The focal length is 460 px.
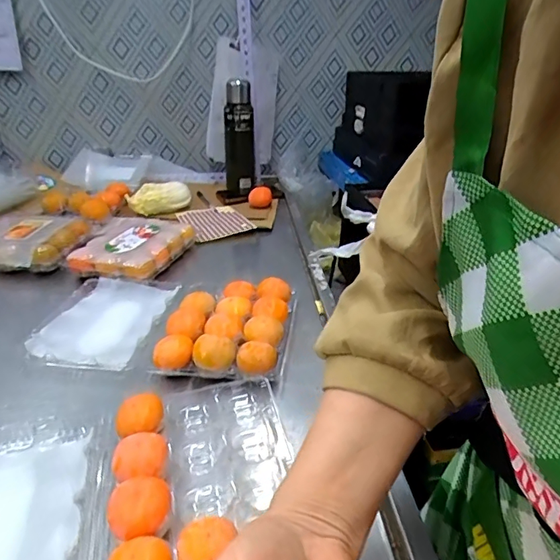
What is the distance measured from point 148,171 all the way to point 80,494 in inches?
36.38

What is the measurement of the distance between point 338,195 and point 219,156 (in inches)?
13.54

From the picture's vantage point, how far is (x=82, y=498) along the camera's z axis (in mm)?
409

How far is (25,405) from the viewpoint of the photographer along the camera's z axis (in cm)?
53.6

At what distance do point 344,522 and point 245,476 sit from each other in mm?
194

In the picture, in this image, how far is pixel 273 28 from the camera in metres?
1.197

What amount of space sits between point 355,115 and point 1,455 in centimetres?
108.6

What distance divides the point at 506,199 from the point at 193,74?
119.5 centimetres

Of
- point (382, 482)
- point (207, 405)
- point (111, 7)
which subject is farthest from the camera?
point (111, 7)

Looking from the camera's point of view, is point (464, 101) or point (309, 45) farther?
point (309, 45)

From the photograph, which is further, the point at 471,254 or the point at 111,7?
the point at 111,7

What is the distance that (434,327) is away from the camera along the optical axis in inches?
12.70

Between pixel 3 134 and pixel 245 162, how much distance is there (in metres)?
0.666

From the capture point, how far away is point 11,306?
72.6cm

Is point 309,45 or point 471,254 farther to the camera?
point 309,45

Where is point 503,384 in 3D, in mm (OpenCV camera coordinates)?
(106, 50, 219)

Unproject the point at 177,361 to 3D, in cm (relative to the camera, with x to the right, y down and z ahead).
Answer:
(-12.4, 9.9, 55.6)

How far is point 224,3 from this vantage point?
1.146 m

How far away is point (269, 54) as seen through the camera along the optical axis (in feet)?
3.952

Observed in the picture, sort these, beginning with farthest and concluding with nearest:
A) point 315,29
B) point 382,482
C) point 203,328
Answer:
point 315,29
point 203,328
point 382,482

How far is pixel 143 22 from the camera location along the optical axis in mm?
1159

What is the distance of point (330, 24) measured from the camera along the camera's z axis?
1.238 meters

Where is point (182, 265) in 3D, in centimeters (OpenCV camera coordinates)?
(-17.7, -2.6, 84.0)
